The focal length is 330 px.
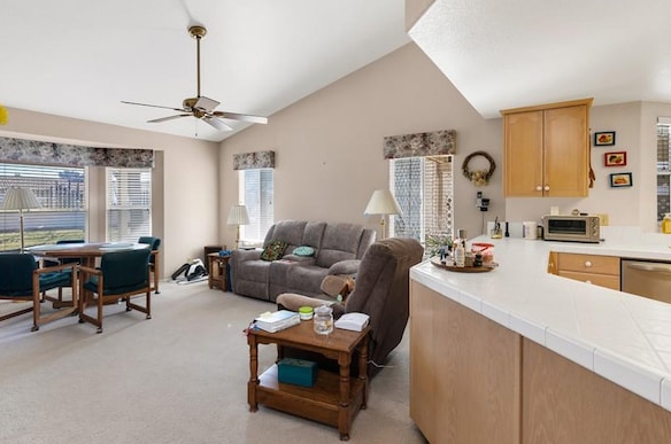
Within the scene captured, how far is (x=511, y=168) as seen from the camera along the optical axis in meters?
3.29

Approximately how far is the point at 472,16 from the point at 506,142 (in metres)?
1.90

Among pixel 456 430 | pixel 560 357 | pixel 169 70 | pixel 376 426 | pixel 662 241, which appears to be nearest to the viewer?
pixel 560 357

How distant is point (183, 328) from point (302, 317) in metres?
1.98

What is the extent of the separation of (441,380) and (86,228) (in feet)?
19.7

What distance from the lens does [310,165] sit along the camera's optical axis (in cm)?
537

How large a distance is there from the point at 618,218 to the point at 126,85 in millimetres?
5432

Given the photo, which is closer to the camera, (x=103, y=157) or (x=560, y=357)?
(x=560, y=357)

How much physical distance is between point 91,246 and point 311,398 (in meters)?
3.91

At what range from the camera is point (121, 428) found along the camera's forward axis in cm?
199

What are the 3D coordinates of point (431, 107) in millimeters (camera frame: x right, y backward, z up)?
(1228, -4339, 1477)

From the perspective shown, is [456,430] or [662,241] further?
[662,241]

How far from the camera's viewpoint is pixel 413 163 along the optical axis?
461cm

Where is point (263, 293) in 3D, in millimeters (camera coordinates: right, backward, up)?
(-998, -4606, -985)

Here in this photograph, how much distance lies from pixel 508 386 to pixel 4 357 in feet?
12.9

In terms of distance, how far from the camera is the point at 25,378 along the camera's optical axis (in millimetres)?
2538

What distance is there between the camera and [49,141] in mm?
4822

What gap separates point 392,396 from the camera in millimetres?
2358

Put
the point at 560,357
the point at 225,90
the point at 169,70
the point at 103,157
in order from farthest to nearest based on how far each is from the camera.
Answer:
the point at 103,157 → the point at 225,90 → the point at 169,70 → the point at 560,357

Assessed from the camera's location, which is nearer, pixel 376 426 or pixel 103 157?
pixel 376 426

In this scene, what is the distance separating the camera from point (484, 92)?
9.46 ft

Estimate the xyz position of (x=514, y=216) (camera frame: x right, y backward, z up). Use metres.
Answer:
(1.85, -3.52, 0.06)

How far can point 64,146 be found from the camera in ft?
16.5
